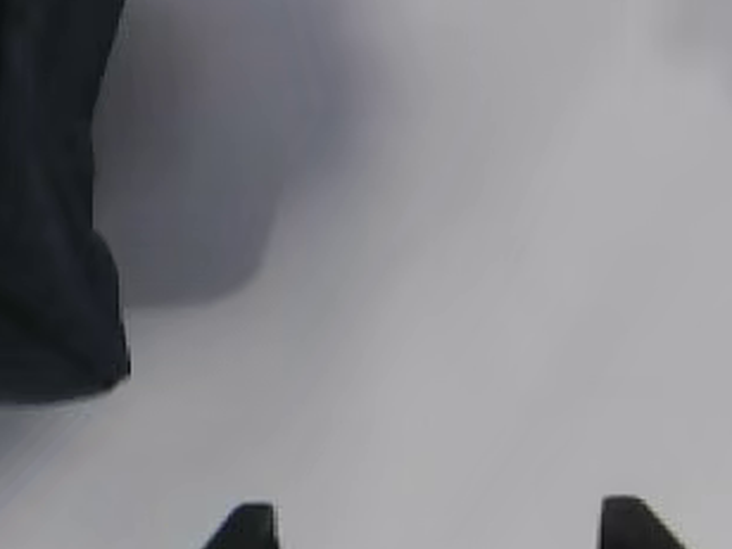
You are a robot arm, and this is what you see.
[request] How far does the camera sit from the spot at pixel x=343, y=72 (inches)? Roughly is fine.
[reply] In this image, the depth of the spot at pixel x=343, y=72 is roughly 13 in.
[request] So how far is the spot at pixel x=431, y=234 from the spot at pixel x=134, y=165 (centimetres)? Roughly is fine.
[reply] The spot at pixel x=134, y=165 lies at a distance from the spot at pixel x=431, y=234 of about 8 cm.
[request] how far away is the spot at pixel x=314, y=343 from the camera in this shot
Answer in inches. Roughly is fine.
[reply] The camera is separated from the spot at pixel x=314, y=343 by 12 in.
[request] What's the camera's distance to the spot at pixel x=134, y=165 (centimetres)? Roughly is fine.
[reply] The camera sees the spot at pixel x=134, y=165 at a depth of 32 cm.
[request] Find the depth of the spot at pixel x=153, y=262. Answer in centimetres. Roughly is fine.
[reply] The depth of the spot at pixel x=153, y=262 is 32 cm.
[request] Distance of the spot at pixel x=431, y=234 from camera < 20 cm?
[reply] Nope.
